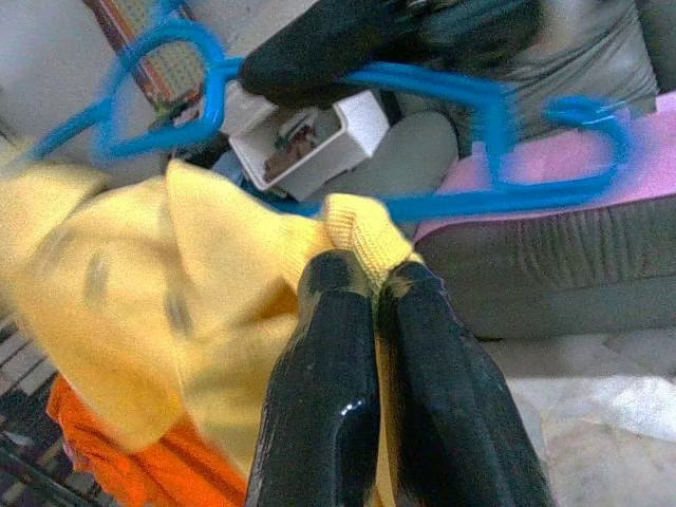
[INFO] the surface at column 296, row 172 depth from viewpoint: 124.8 centimeters
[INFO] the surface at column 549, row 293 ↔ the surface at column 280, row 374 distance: 95.0 centimeters
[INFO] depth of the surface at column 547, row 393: 95.7 centimeters
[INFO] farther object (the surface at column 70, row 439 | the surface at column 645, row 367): the surface at column 645, row 367
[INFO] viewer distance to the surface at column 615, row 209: 75.9 centimeters
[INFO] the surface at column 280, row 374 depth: 6.4 centimeters
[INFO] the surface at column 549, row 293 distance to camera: 89.7 centimeters
